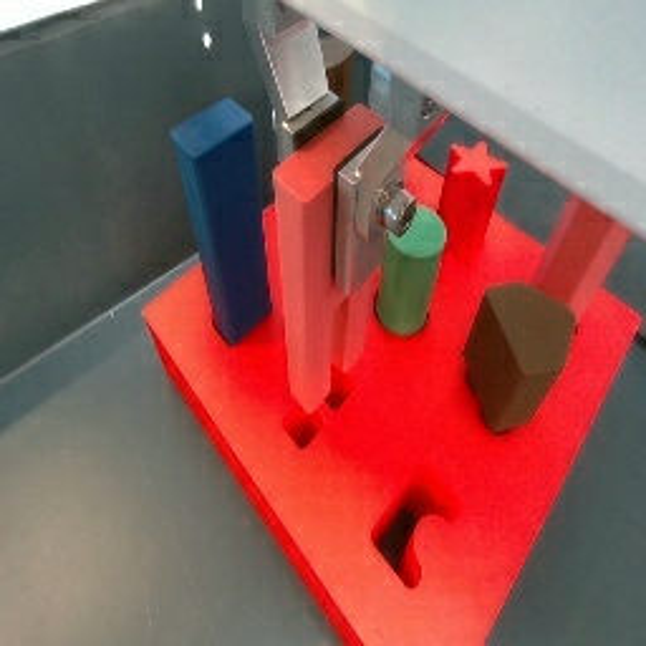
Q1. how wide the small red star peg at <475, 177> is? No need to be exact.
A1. around 3cm

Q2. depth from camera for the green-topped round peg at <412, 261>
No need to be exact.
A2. around 21cm

